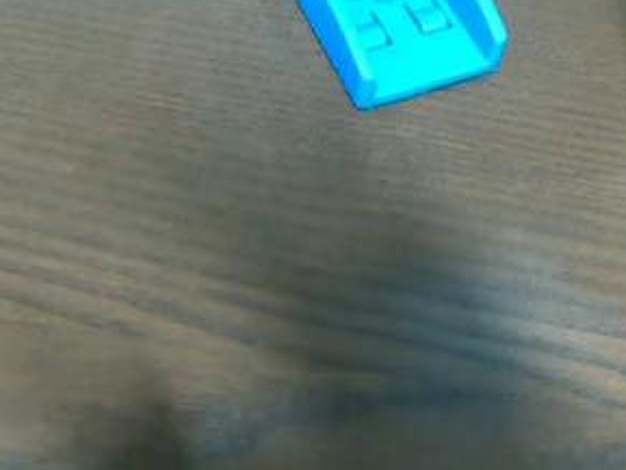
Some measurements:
Seen from the camera, the surface at column 14, row 423 lies at a depth of 17.4cm.
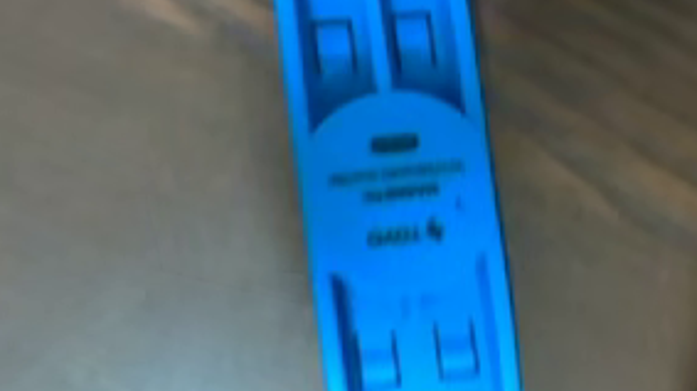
Seen from the camera, the surface at column 208, row 293 lies at a depth of 23.1cm.
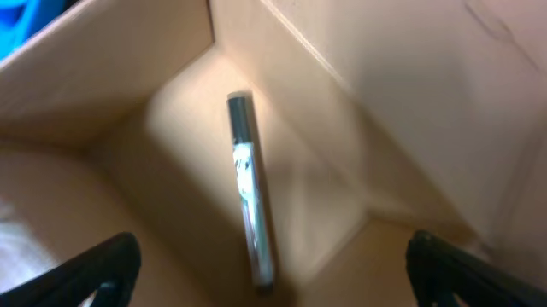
Seen from the camera, the surface at column 203, row 263 lies at a depth of 20.0cm.
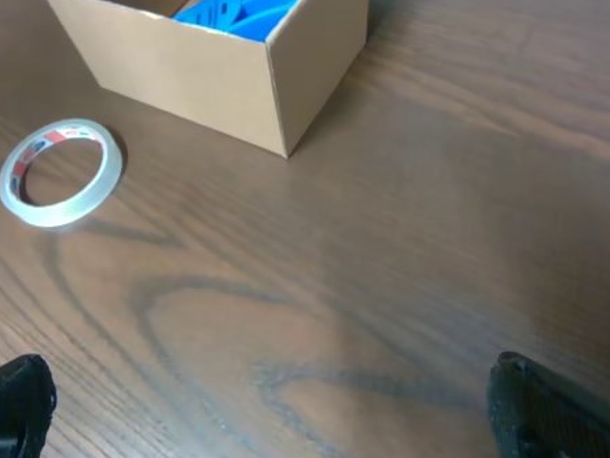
Seen from the camera, the surface at column 212, row 328 lies at a depth of 26.5cm.
